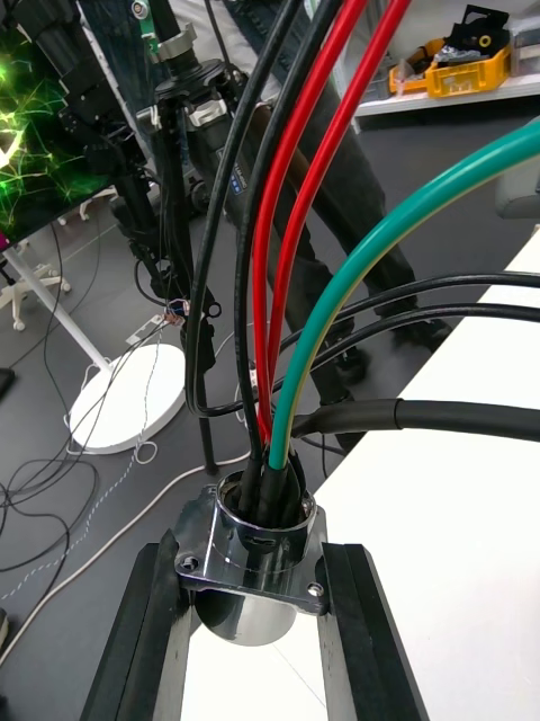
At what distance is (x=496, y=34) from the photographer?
83.75 inches

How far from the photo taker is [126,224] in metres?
0.618

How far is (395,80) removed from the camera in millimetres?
2631

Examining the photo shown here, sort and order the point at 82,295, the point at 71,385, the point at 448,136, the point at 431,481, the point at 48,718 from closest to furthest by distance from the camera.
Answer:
1. the point at 431,481
2. the point at 48,718
3. the point at 71,385
4. the point at 448,136
5. the point at 82,295

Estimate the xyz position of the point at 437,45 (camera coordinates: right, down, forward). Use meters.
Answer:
(1.004, -1.843, 2.565)

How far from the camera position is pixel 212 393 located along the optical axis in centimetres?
172.1

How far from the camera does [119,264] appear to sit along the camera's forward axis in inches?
115.59

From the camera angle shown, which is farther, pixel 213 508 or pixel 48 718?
pixel 48 718

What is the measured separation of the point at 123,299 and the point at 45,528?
1.360 m

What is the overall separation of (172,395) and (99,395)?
40.9 cm

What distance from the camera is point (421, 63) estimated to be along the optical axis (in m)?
2.629

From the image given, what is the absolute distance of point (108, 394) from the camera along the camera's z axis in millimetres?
1870

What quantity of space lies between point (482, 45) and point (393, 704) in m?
2.850

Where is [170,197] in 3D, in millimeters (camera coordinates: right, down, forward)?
(-131, -220, 601)

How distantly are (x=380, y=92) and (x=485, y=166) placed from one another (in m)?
3.252

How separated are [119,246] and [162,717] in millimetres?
3401

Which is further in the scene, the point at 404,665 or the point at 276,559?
the point at 276,559

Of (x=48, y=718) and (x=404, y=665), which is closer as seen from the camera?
(x=404, y=665)

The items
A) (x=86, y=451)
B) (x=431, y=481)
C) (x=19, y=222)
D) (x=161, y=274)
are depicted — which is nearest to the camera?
(x=431, y=481)

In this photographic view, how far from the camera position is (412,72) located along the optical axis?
2.659 m

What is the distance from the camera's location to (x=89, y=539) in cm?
141.8

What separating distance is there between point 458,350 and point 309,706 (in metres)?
0.318

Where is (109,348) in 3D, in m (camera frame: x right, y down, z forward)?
(-0.768, -0.050, 2.166)
